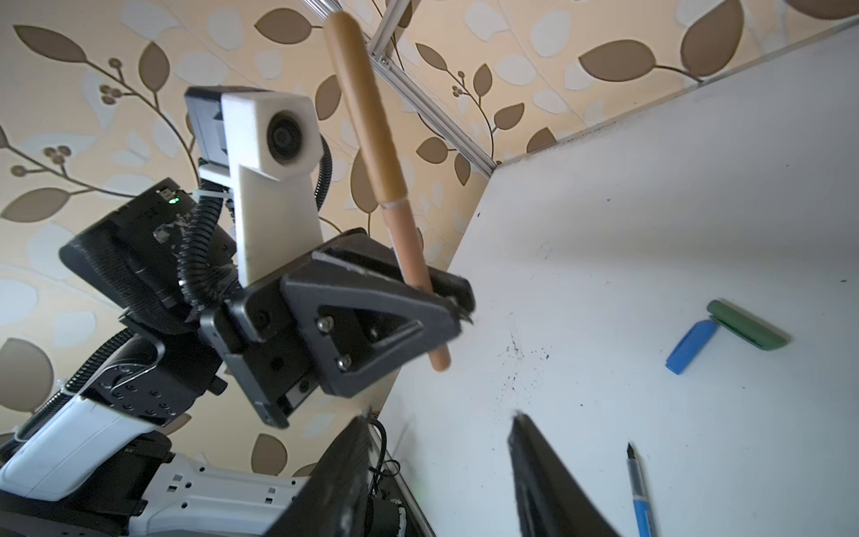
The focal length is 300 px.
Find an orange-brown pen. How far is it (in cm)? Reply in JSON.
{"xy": [347, 49], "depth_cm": 9.8}
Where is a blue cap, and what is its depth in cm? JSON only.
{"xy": [702, 330], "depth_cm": 29.2}
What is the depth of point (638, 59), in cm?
48.7
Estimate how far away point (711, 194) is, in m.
0.357
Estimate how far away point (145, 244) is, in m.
0.165
